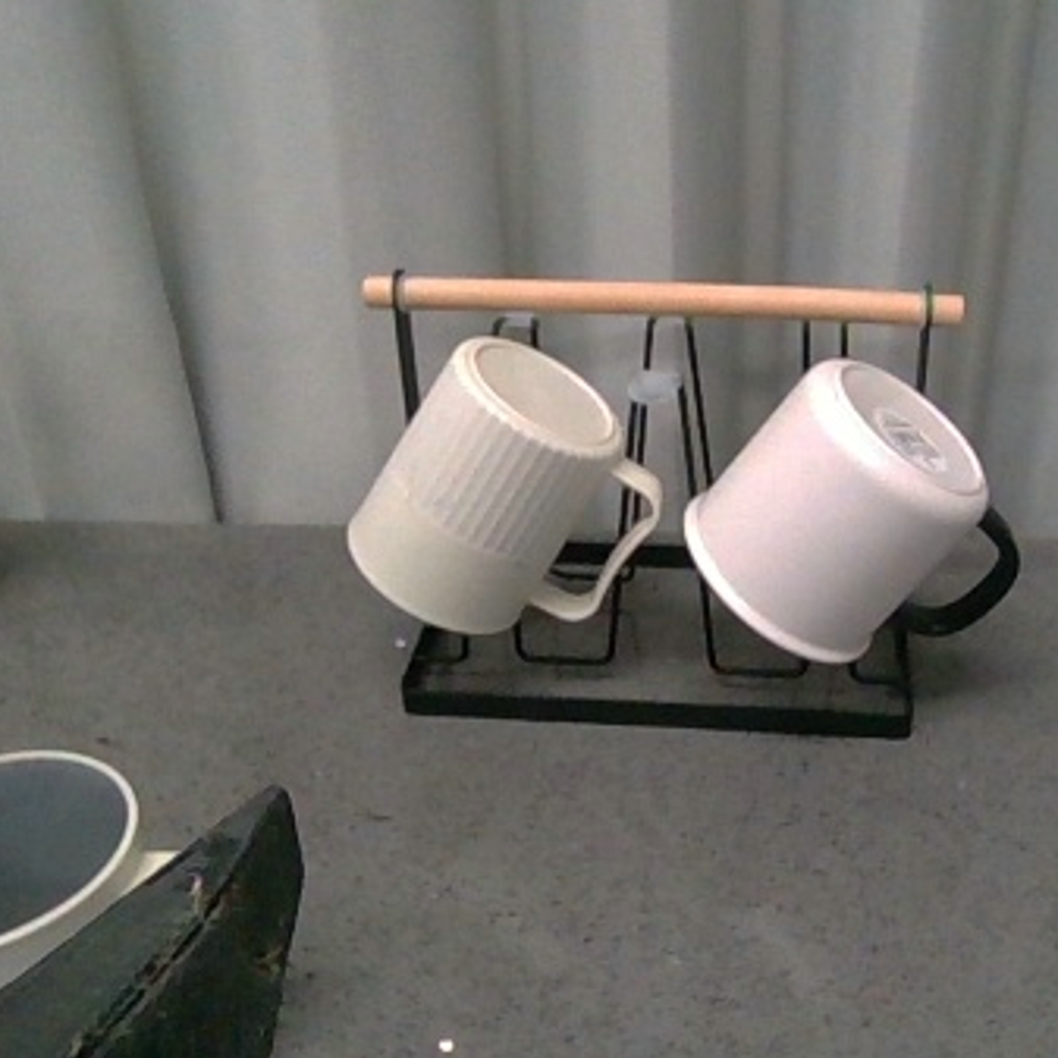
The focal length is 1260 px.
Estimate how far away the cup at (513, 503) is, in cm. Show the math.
Physical size: about 11.5 cm
Endpoints: (437, 627), (588, 384)
Apparent size = sqrt((588 - 437)^2 + (627 - 384)^2) = 286 px
Distance = focal length * physical size / apparent size = 1260 * 11.5 / 286 = 50.7 cm
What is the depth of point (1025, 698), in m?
0.568
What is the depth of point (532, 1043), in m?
0.408
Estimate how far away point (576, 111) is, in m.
0.598
